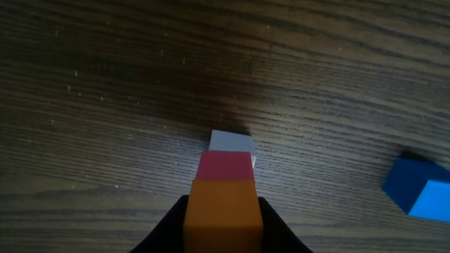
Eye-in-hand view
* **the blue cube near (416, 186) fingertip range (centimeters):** 11.7
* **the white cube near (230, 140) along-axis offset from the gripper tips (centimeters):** 5.0
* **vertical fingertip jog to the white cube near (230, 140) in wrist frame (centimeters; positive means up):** 0.6
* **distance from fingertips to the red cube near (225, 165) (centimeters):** 2.0
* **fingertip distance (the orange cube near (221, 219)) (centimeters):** 2.3
